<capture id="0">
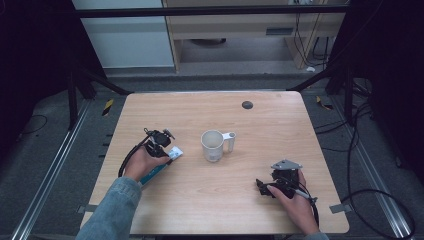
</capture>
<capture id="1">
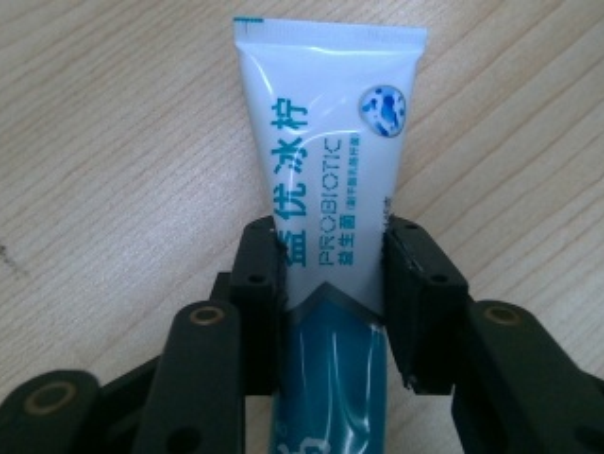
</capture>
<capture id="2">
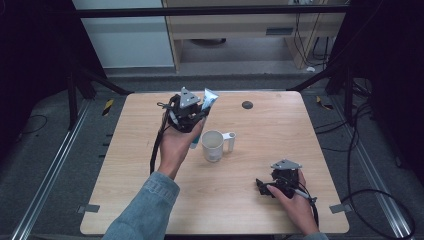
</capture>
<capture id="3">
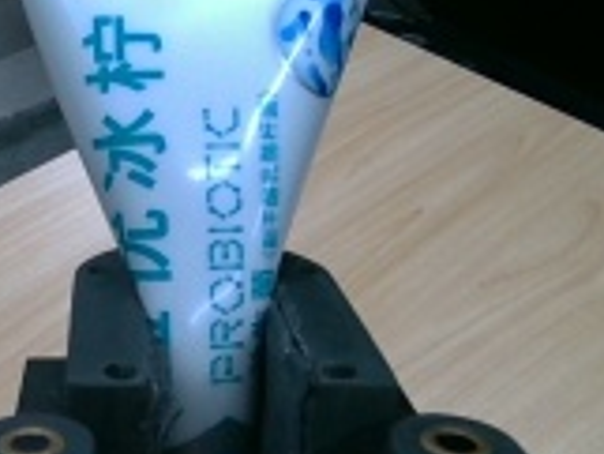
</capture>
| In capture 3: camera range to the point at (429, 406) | 0.38 m |
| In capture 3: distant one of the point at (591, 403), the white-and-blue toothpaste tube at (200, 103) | The point at (591, 403) |
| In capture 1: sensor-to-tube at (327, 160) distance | 0.08 m |
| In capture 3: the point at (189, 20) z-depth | 0.08 m |
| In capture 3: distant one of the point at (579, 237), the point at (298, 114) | The point at (579, 237) |
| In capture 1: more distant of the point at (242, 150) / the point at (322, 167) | The point at (242, 150) |
